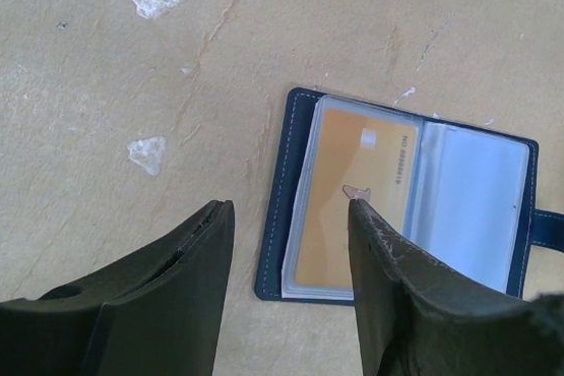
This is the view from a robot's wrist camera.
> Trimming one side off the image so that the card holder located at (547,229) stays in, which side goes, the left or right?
left
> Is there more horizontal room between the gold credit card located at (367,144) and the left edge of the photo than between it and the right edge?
yes
